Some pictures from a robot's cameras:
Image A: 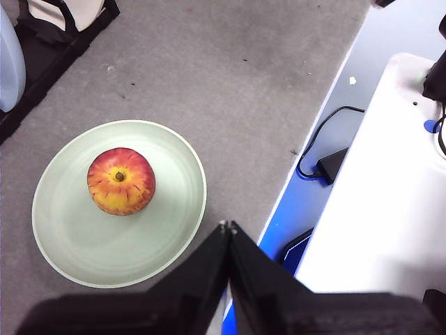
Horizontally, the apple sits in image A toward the left.
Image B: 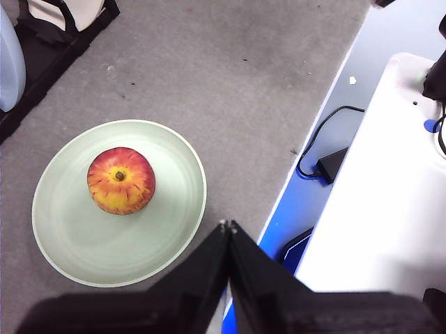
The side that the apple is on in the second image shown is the left.
